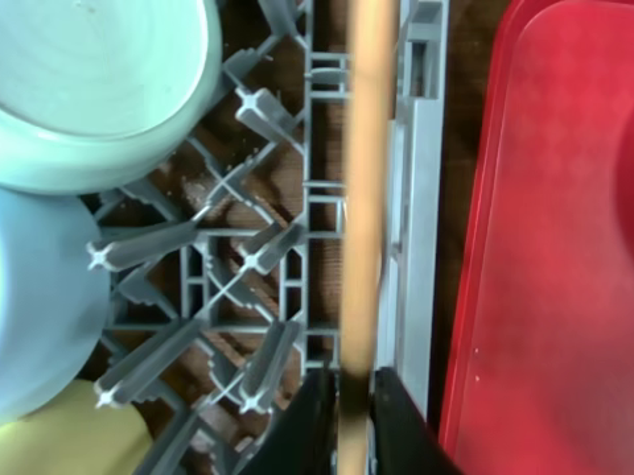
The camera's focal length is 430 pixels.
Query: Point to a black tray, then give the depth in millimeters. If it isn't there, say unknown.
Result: unknown
Query: What distance is the spot at pixel (x=485, y=319) from the camera at? In millimeters, please.
Result: Roughly 236 millimeters.
Query: What distance separates the stick from the camera? In millimeters, please. If it isn't there, say unknown.
Result: Roughly 77 millimeters.
Query: Which is closer to where the photo was taken from, the spot at pixel (x=535, y=430) or the green bowl located at (x=78, y=79)? If it isn't there, say unknown.
Result: The green bowl located at (x=78, y=79).
